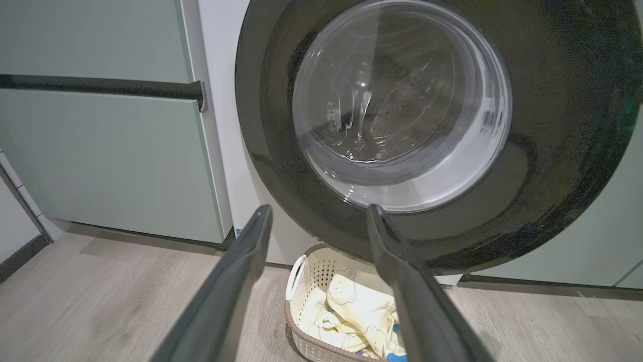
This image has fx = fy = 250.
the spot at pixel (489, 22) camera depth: 12.7 in
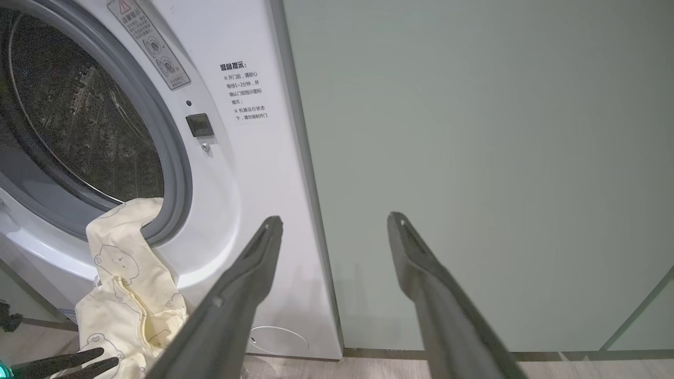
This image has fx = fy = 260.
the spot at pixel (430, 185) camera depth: 9.8 in
